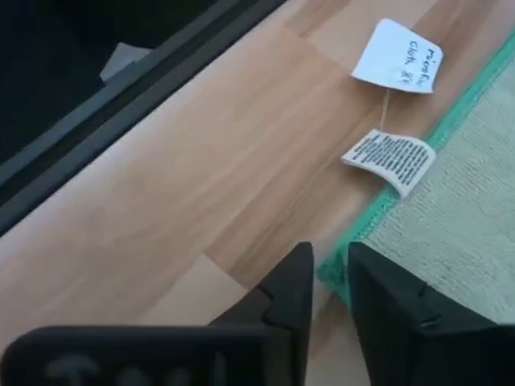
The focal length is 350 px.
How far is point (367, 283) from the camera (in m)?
0.09
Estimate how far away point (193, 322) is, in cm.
11.2
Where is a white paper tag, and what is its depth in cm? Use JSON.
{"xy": [400, 59], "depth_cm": 15.8}
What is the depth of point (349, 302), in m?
0.12
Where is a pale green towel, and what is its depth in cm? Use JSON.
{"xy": [513, 226], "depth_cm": 14.0}
